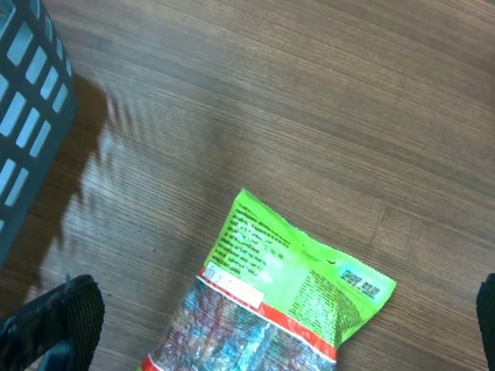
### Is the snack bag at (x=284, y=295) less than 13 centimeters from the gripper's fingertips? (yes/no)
no

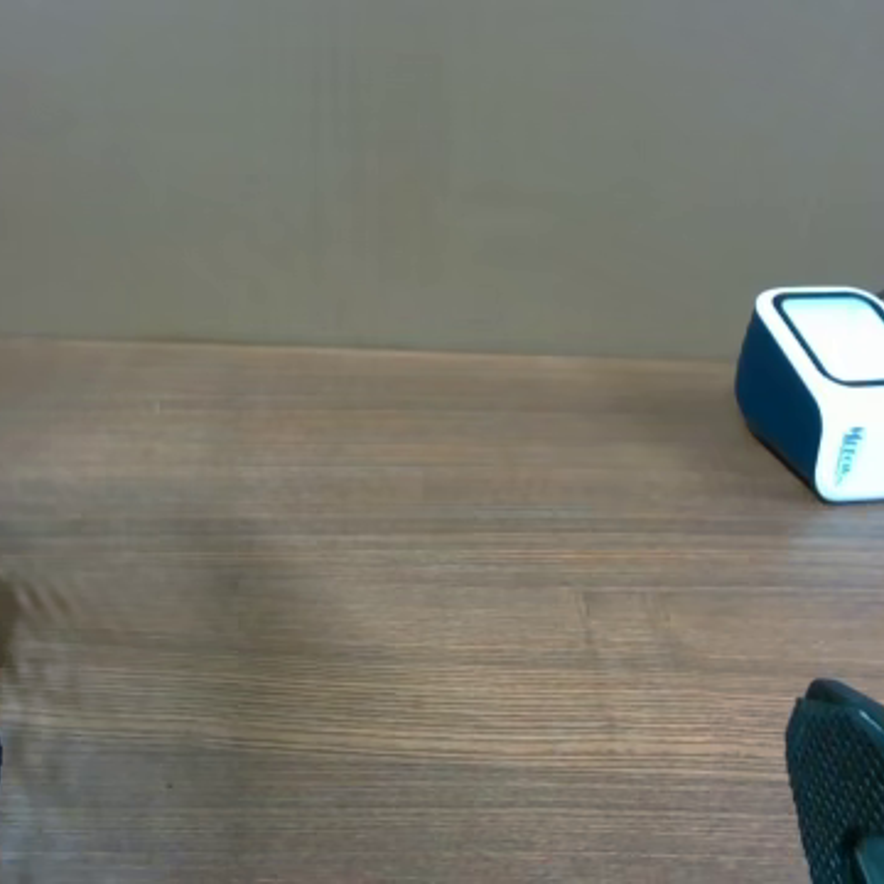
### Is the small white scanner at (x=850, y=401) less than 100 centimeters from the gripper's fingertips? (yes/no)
yes

